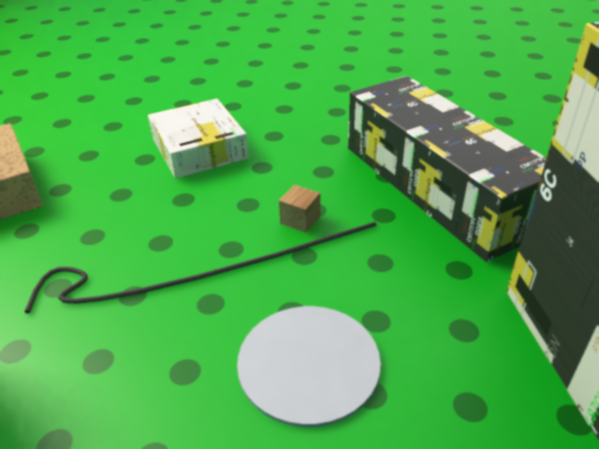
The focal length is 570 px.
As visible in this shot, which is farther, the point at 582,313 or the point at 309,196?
the point at 309,196

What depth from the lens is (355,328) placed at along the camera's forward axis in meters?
0.385

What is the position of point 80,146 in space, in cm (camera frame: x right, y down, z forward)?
(-22.8, -8.1, 58.7)

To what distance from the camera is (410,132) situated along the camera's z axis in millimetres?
470

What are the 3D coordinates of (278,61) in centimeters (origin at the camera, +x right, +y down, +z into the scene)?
(-2.8, -21.4, 74.2)

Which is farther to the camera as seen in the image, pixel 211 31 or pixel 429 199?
pixel 211 31

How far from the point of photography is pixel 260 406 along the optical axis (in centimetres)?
34.0

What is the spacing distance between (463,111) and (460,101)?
0.522 feet

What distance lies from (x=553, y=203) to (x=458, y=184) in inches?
4.07

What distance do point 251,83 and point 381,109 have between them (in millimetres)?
243

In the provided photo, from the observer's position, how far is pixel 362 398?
1.126 feet

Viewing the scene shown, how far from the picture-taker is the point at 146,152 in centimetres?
57.4

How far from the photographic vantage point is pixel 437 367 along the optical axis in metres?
0.364

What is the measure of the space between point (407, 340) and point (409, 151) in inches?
6.75

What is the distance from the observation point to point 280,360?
366 millimetres

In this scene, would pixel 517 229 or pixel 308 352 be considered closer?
pixel 308 352

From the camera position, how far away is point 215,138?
0.536 m
